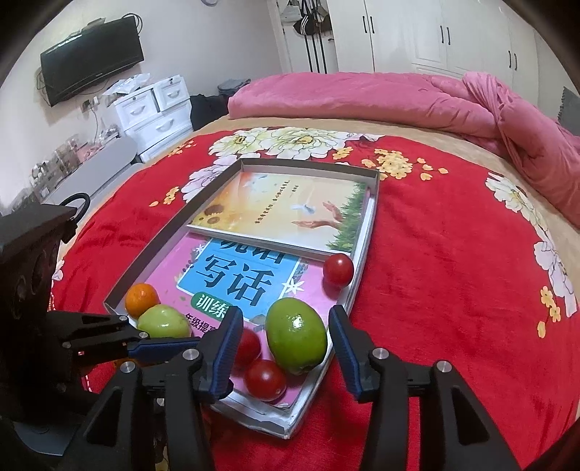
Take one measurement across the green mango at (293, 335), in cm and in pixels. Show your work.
Actual size: about 3.9 cm
Opposite edges: (268, 347), (323, 322)
Size in pixels = sqrt((323 - 268)^2 + (347 - 322)^2) = 60 px
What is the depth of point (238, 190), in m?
0.31
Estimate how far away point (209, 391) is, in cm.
6.2
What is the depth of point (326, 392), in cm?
13.2
